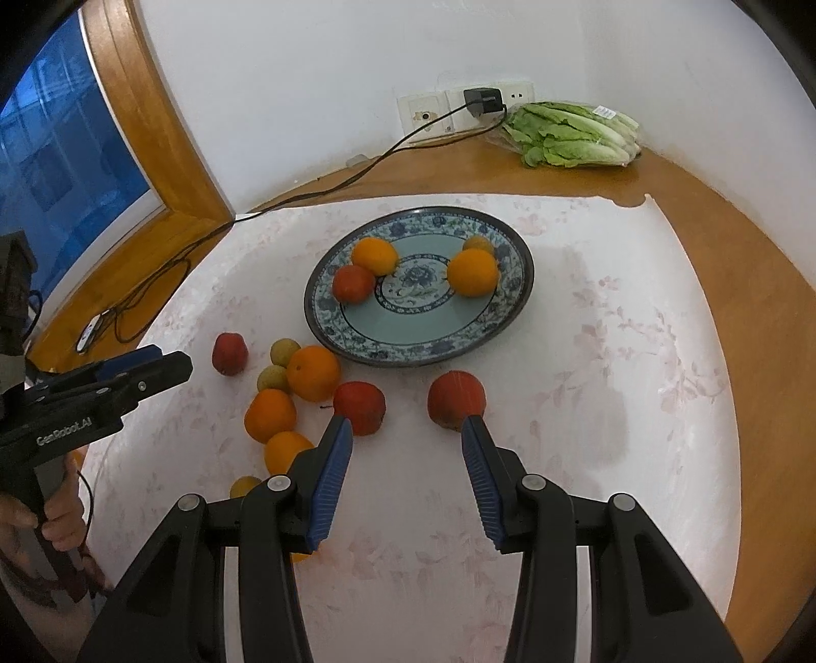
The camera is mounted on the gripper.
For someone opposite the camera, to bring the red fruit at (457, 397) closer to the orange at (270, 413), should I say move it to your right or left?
right
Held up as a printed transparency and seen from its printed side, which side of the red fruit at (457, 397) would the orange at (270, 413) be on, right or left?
left
